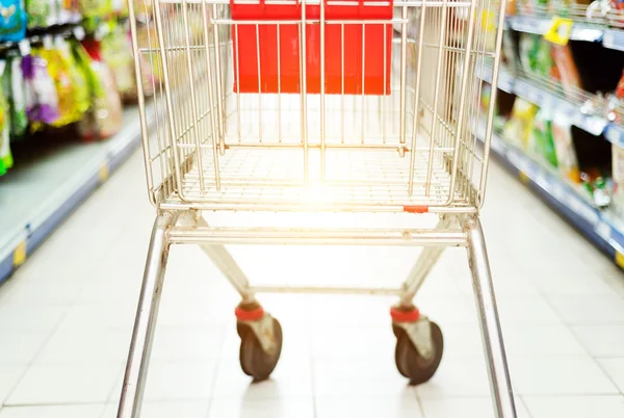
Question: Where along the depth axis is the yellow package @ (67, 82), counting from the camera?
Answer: 2.52 m.

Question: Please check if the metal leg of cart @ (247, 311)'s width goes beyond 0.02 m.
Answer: Yes.

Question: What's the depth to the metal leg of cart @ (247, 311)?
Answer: 1.64 m.

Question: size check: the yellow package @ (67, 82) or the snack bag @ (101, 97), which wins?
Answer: The snack bag.

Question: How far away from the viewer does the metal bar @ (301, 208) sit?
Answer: 1.27 m.

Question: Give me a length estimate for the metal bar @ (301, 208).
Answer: 0.44 m.

